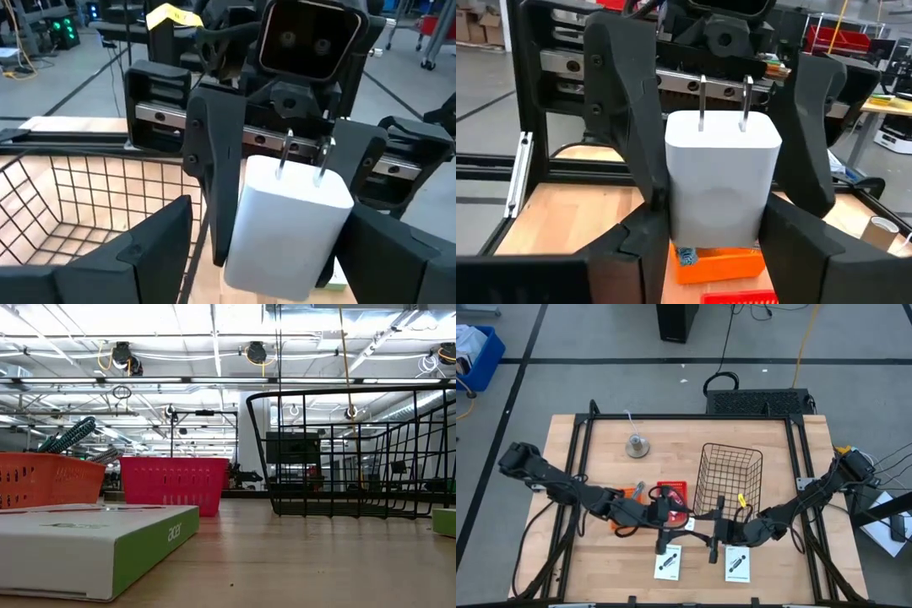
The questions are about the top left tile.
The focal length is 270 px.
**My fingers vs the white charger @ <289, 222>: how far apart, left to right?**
0.009 m right

